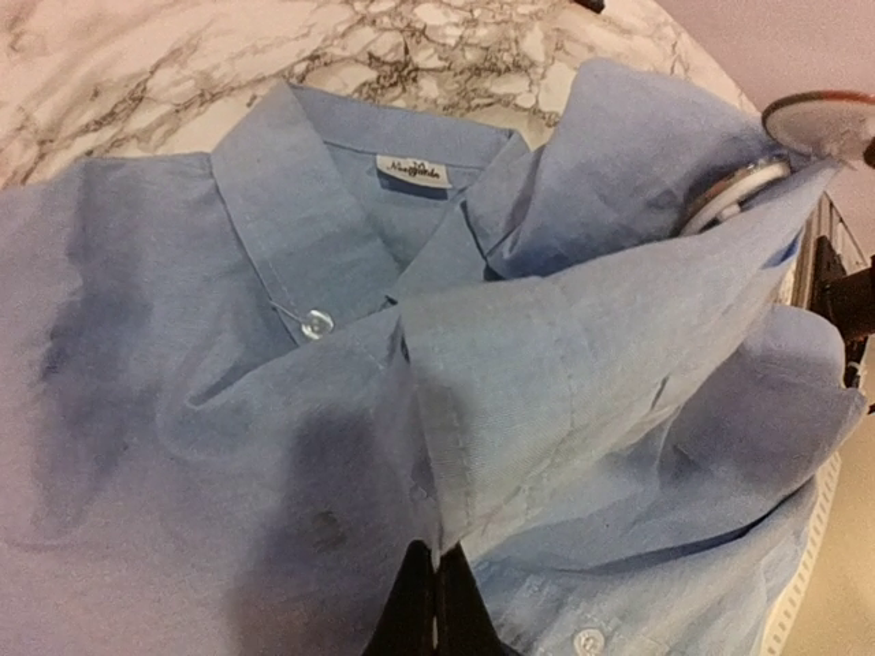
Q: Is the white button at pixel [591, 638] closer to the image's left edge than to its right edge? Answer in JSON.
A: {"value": "no"}
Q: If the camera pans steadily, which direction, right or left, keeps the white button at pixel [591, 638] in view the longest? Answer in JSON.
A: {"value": "right"}
